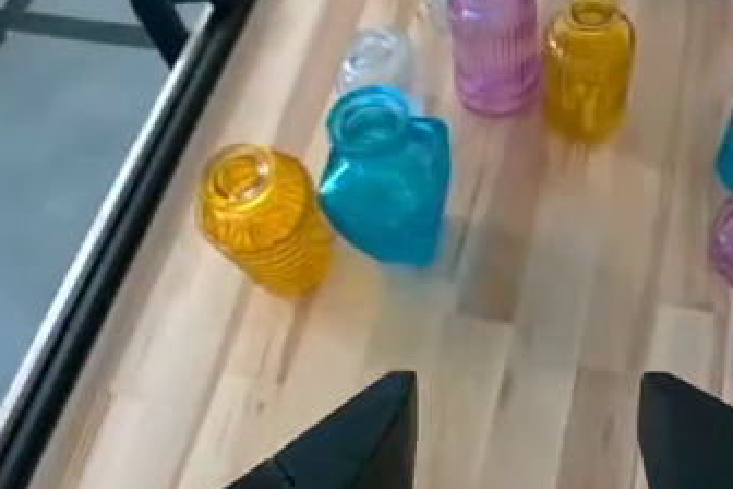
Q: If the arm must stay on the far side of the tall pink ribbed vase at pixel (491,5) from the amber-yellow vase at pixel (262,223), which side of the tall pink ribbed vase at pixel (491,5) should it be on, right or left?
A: right
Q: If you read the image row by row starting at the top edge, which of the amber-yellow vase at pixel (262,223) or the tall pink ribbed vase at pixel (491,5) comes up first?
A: the tall pink ribbed vase
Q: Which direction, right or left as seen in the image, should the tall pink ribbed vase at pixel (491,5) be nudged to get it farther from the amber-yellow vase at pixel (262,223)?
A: right
